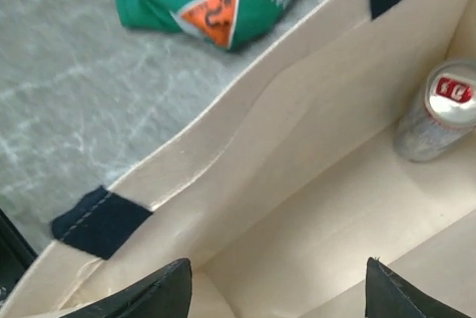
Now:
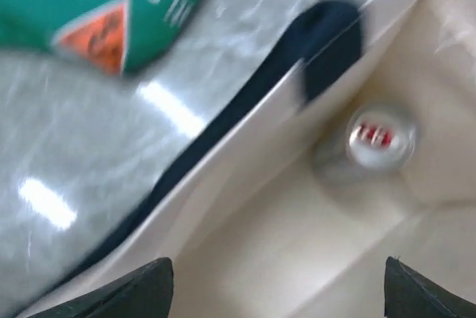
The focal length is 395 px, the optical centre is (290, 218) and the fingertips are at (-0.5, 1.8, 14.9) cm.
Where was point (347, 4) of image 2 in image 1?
out of view
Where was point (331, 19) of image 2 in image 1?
out of view
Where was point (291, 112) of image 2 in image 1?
[363, 22]
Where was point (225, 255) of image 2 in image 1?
[300, 219]
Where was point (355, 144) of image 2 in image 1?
[434, 97]
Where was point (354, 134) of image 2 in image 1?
[433, 88]
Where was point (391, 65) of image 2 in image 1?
[475, 24]
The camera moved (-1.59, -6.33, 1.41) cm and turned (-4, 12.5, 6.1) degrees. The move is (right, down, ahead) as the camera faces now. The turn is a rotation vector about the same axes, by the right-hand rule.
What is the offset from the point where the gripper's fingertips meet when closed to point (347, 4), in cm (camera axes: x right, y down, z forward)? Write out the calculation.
Same point in image 1: out of view, so can't triangulate
Estimated depth ≈ 14.9 cm
Right of the camera = (x − centre x) × depth / focal length = (347 − 290) × 14.9 / 395 = 2.2 cm
Down from the camera = (y − centre y) × depth / focal length = (4 − 218) × 14.9 / 395 = -8.1 cm
Offset = (right, down, depth) − fingertips = (2.2, -8.1, 14.9) − (-0.5, 1.8, 14.9) = (2.7, -9.9, 0.0) cm
Is that point where the fingertips would close? no
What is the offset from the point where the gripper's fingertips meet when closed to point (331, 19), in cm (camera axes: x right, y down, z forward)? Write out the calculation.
Same point in image 1: out of view, so can't triangulate
Estimated depth ≈ 14.7 cm
Right of the camera = (x − centre x) × depth / focal length = (331 − 290) × 14.7 / 395 = 1.5 cm
Down from the camera = (y − centre y) × depth / focal length = (19 − 218) × 14.7 / 395 = -7.4 cm
Offset = (right, down, depth) − fingertips = (1.5, -7.4, 14.7) − (-0.5, 1.8, 14.9) = (2.0, -9.2, -0.2) cm
Is that point where the fingertips would close? no
